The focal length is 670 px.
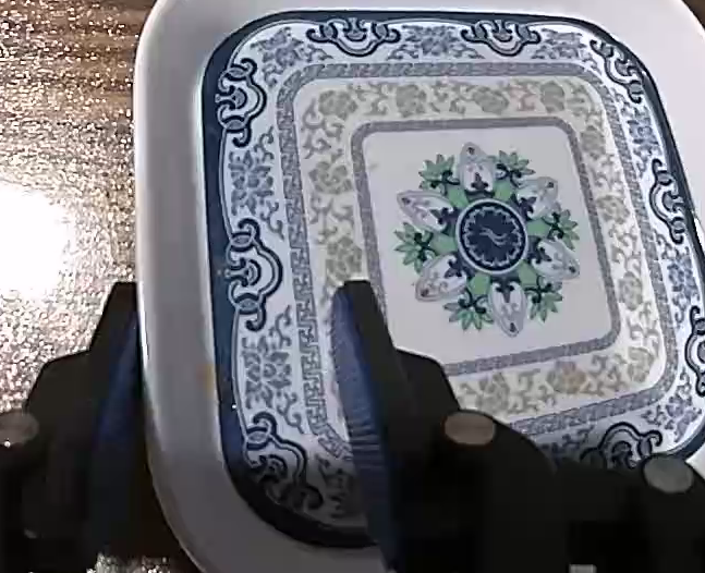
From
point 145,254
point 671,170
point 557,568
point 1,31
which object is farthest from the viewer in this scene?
point 671,170

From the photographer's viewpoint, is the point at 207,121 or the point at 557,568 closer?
the point at 557,568

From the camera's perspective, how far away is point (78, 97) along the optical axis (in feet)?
0.454

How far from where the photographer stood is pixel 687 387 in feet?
0.486

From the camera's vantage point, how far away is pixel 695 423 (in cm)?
14.6

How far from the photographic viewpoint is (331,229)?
0.459 feet

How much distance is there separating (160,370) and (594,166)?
0.112m

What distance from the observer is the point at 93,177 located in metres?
0.136

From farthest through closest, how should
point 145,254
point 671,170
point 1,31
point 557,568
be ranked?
1. point 671,170
2. point 1,31
3. point 145,254
4. point 557,568

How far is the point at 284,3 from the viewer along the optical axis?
14.8cm

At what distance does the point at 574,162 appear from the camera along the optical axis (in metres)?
0.156

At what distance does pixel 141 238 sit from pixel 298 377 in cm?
4.1

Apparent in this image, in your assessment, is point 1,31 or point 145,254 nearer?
point 145,254

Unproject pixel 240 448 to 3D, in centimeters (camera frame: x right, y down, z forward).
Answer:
(-2.1, 3.2, 12.6)

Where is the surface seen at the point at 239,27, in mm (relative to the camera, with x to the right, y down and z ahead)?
(-26, -60, 145)

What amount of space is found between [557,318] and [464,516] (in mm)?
78

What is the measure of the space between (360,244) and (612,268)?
0.204ft

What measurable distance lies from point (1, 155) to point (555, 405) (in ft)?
0.441

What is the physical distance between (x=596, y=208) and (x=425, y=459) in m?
0.094

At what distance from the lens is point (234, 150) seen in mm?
139

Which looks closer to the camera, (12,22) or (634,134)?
(12,22)

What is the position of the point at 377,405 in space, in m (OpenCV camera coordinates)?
(0.004, 0.017, 0.092)

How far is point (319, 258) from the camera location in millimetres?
138
